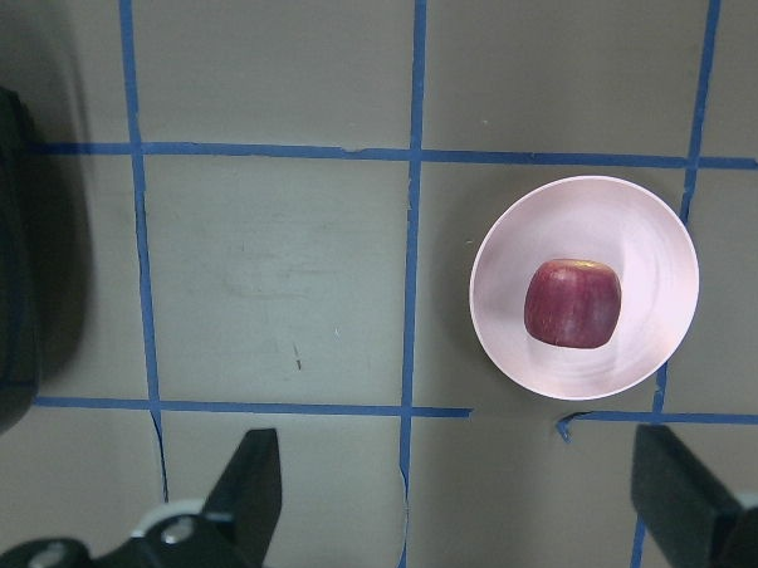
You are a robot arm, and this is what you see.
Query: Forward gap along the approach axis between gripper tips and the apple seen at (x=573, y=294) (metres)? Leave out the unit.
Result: 0.298
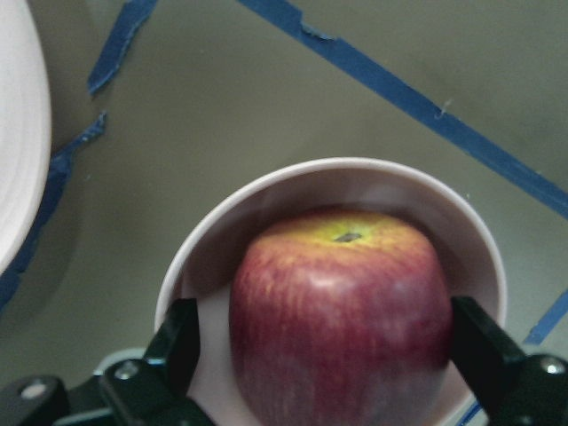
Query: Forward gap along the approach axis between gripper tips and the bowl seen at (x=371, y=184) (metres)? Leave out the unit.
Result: 0.019
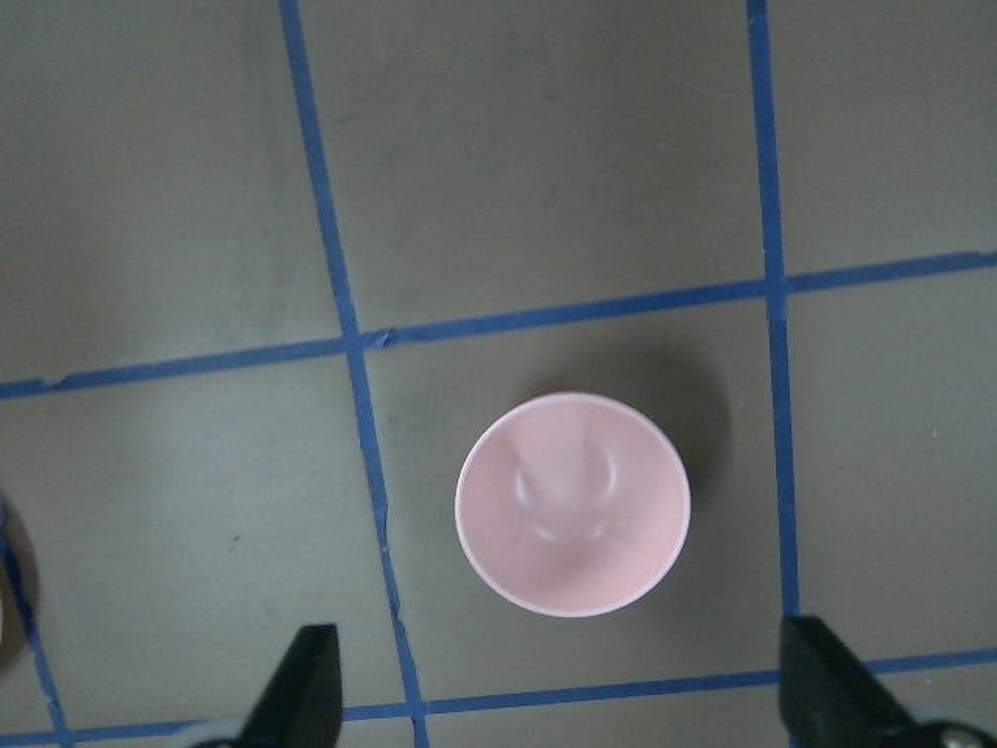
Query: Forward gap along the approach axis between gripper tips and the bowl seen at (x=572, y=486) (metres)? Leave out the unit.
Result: 0.250
